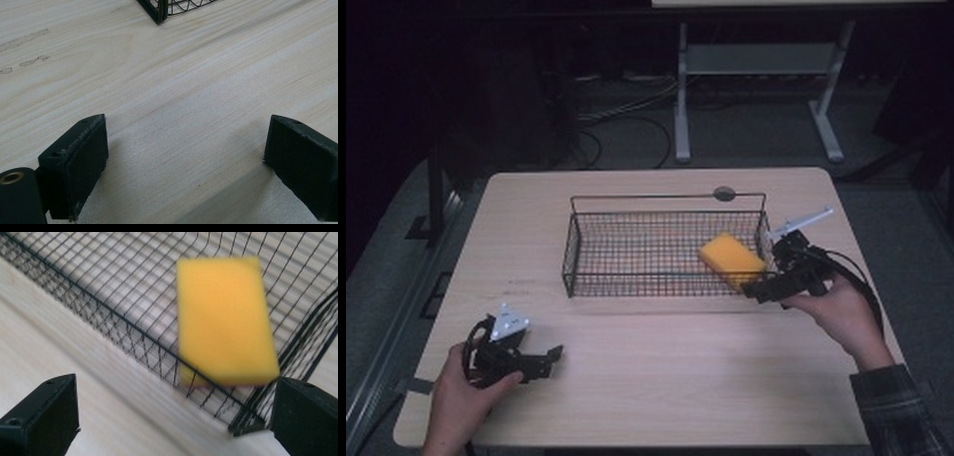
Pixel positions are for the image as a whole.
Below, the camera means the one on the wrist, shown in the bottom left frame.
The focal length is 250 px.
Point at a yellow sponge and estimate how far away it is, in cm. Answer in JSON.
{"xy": [227, 321], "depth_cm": 18.8}
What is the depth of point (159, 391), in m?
0.210
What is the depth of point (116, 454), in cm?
19.6
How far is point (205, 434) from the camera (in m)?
0.197
